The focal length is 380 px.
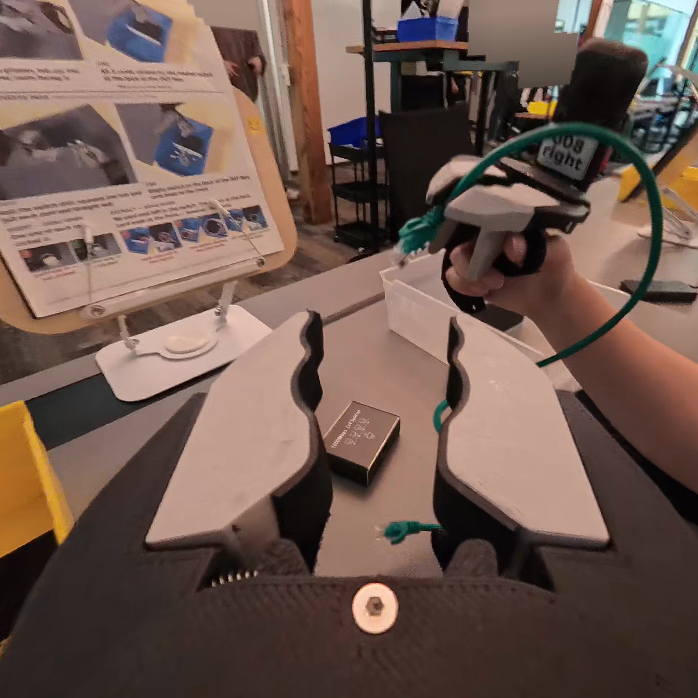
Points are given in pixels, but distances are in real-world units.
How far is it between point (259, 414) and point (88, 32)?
21.12 inches

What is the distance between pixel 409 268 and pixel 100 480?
18.78 inches

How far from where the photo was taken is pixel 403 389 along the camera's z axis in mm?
508

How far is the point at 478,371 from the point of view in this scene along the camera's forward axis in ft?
0.31

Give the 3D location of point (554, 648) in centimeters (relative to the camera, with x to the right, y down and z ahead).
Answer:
(2.5, 3.6, 4.4)

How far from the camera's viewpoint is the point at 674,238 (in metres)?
0.97

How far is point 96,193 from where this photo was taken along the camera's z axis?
0.44 meters

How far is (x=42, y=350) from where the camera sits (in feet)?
6.55

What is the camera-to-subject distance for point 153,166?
460mm

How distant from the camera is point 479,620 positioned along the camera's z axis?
4.8 cm

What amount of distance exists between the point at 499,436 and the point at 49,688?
0.08 meters

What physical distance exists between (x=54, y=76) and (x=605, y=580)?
567 mm

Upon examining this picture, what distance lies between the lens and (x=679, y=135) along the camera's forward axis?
31.02 inches

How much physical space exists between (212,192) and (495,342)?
19.16 inches

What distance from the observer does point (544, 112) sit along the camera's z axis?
3.62 meters

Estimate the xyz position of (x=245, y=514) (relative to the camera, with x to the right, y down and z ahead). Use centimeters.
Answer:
(-1.7, 2.8, 6.8)

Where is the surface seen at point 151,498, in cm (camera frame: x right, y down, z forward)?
(-3.4, 2.7, 7.3)

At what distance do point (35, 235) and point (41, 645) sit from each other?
18.61 inches
